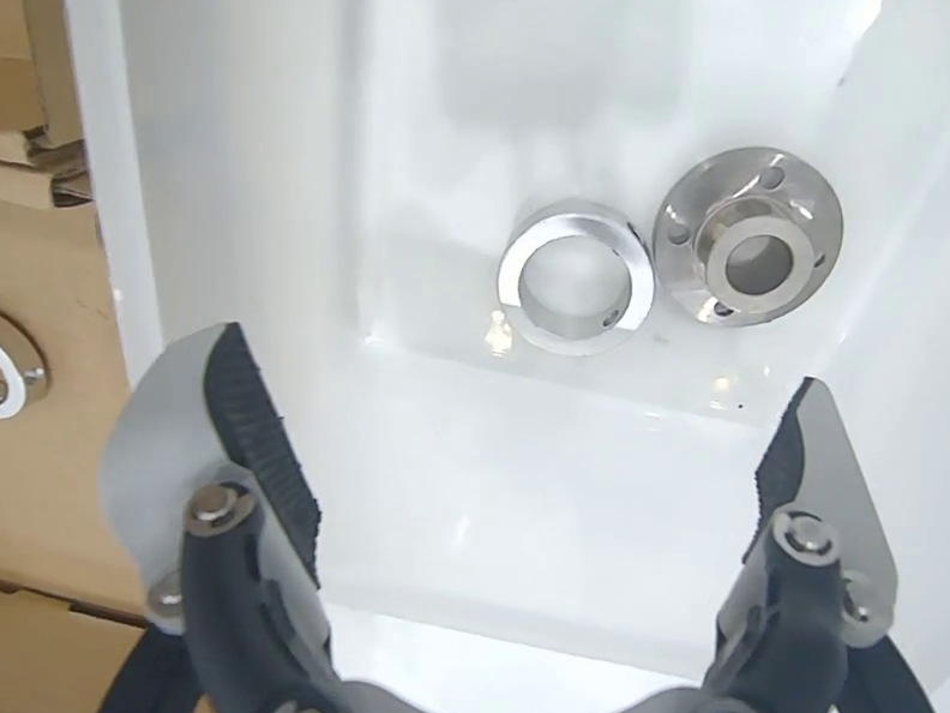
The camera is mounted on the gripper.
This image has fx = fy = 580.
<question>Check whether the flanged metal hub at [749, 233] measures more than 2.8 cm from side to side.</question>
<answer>yes</answer>
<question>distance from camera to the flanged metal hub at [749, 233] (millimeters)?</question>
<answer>156 mm</answer>
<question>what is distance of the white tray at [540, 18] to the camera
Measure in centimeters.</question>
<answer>15.6 cm</answer>
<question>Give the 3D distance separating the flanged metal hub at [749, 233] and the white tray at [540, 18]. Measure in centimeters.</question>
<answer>8.3 cm</answer>
